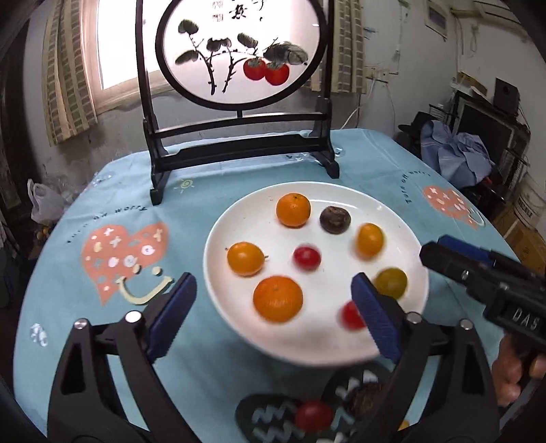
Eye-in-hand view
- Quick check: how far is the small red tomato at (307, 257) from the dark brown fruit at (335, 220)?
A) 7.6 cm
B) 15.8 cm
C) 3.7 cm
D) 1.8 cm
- A
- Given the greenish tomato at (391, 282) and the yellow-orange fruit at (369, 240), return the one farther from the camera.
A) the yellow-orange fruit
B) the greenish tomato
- A
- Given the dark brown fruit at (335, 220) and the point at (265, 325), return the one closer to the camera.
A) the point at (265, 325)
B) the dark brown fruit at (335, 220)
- A
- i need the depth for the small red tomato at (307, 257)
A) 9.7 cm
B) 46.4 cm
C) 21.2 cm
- C
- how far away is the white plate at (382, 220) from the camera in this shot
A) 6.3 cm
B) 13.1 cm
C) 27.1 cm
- C
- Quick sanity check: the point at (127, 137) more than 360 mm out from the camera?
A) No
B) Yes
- B
